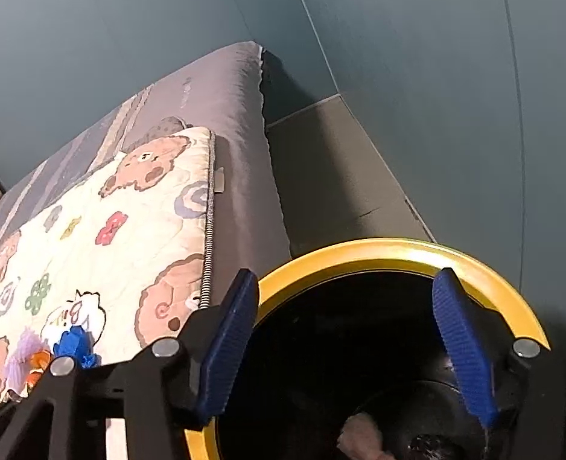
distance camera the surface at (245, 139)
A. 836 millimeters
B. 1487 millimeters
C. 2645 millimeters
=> A
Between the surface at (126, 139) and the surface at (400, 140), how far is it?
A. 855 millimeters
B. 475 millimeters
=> A
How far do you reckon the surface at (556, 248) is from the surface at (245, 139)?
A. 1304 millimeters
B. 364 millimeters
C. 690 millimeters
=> C
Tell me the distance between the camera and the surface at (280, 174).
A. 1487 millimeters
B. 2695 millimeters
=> A
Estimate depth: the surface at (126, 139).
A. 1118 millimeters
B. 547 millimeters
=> A
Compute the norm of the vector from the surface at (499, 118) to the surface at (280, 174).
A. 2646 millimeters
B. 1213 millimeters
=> B
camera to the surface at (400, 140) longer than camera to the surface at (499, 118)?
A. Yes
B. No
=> A
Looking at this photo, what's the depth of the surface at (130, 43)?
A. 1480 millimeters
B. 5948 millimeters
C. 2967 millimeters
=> A
